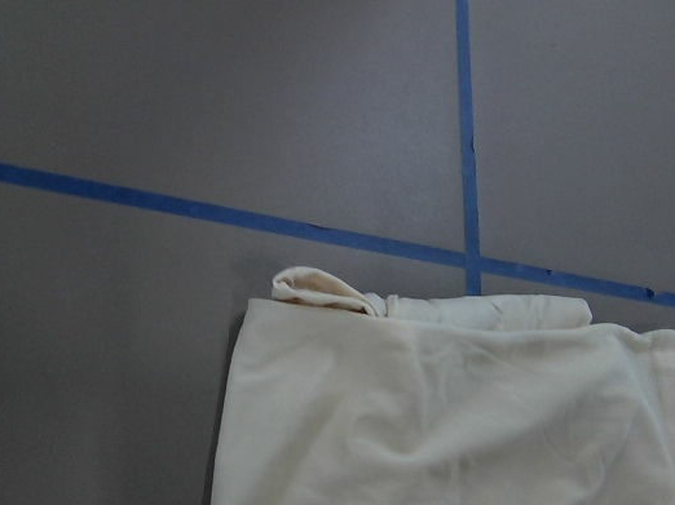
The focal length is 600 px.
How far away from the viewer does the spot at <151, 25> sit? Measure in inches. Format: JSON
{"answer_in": 14.1}

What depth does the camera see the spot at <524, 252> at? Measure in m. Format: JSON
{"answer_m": 0.380}

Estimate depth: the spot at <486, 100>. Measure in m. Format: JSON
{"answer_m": 0.418}

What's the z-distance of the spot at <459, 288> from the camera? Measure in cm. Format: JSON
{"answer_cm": 35.6}

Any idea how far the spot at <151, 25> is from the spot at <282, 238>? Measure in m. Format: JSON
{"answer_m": 0.152}

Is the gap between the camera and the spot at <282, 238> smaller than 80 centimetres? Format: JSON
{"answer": true}

